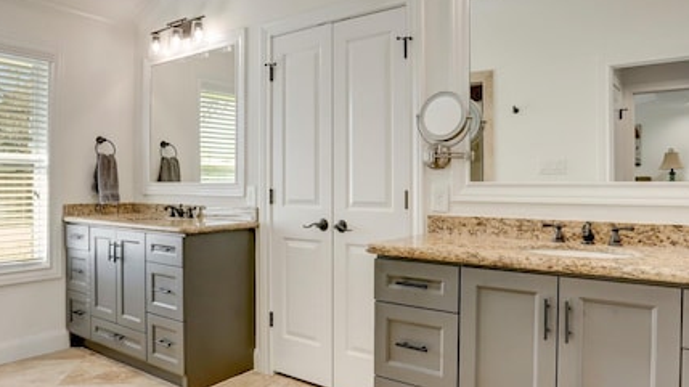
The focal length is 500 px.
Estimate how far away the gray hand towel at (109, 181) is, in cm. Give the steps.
Edge pixels: (105, 153), (108, 203)
Actual span ≈ 38.0 cm
Span in the image = √((108 - 105)² + (203 - 153)²) = 50 px
Distance from the camera = focal length × actual span / span in the image = 500 × 38.0 / 50 = 380.0 cm
